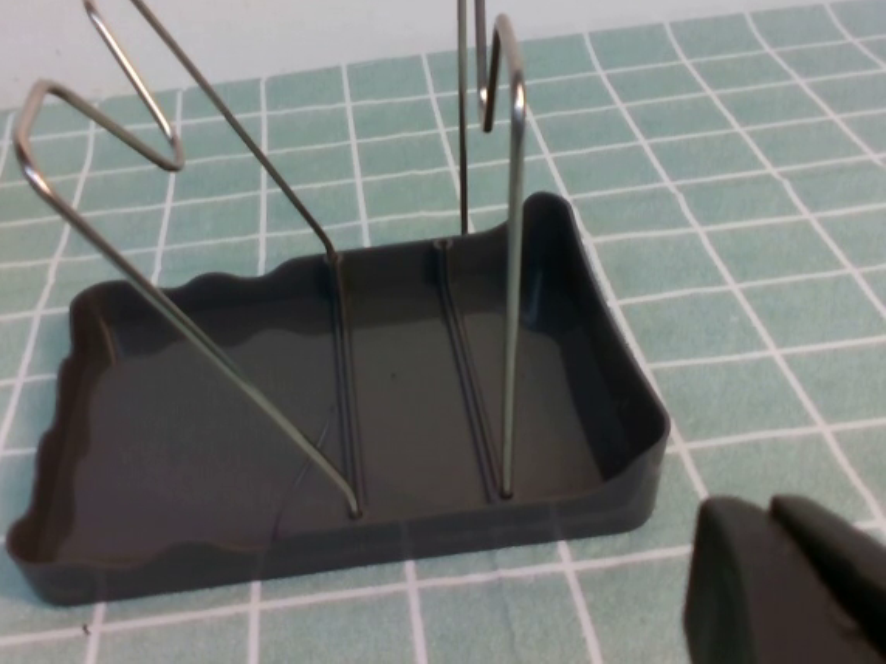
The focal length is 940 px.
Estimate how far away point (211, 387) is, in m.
0.370
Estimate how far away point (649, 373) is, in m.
0.364
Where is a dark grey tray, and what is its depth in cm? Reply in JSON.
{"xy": [206, 449], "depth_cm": 34.6}
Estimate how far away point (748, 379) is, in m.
0.358
